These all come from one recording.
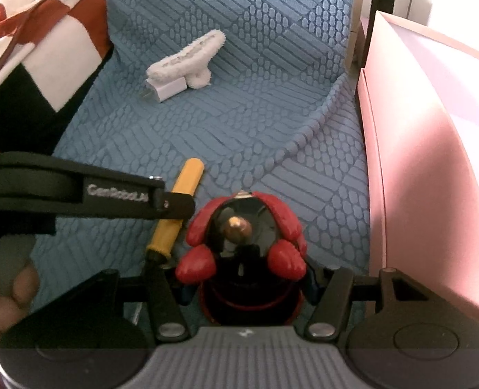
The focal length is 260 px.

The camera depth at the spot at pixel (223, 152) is 0.223 metres.
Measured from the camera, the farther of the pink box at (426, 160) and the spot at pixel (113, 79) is the spot at pixel (113, 79).
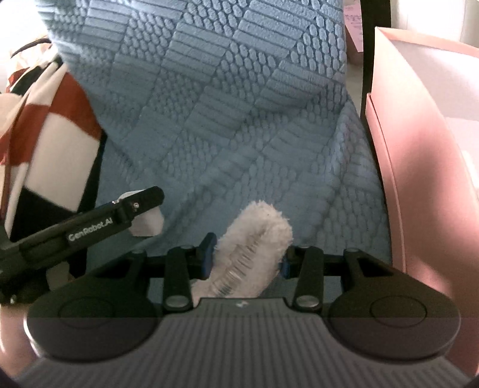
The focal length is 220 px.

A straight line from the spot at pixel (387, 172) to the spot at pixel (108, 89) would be 0.355 metres long.
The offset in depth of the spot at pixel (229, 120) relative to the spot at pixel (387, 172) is 0.064 metres.
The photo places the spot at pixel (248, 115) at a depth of 0.243 metres.
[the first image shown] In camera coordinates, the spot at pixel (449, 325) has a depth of 0.045 metres.
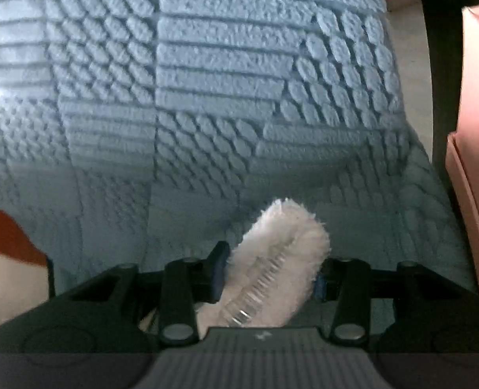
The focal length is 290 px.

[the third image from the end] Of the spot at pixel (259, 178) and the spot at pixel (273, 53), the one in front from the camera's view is the spot at pixel (259, 178).
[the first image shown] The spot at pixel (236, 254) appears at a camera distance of 0.099 metres.
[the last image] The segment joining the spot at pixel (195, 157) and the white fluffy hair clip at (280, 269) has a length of 0.078 metres.
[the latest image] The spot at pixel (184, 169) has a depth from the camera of 0.165 metres.
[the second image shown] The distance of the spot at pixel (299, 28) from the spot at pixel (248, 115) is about 0.116 metres.
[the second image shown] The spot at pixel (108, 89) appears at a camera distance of 0.246 metres.
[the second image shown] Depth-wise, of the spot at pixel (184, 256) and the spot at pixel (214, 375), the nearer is the spot at pixel (214, 375).
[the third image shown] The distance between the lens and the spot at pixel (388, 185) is 0.158 metres.
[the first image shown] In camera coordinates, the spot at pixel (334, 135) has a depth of 0.232 metres.
